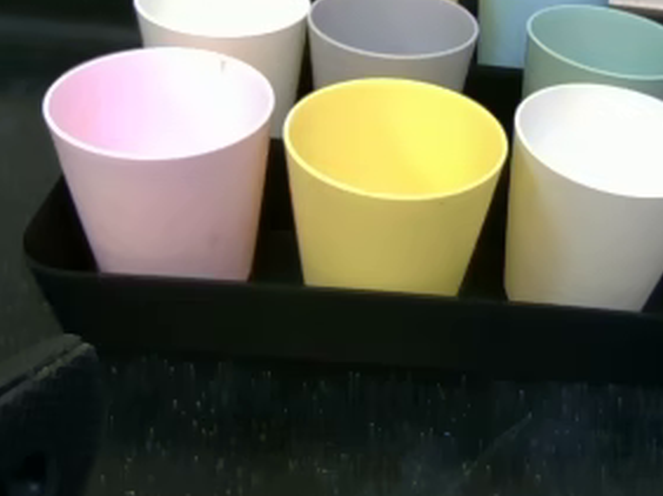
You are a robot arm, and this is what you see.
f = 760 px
> Quick check: is the yellow cup @ (396, 144) less than 5 cm wide?
no
> In image coordinates, must the yellow cup @ (396, 144) move up or down to reach the black tray @ (264, 318)?
down
> Answer right or left: where is the pink cup @ (153, 114) relative to the yellow cup @ (396, 144) in the photo?
left
> Seen in the photo, is the black tray @ (264, 318) positioned left or right of the pink cup @ (153, 114)?
right
> Is the pink cup @ (153, 114) located up or down from the black tray @ (264, 318), as seen in the picture?
up
> With an aperture of 10 cm, is the gripper too narrow for the pink cup @ (153, 114)?
no
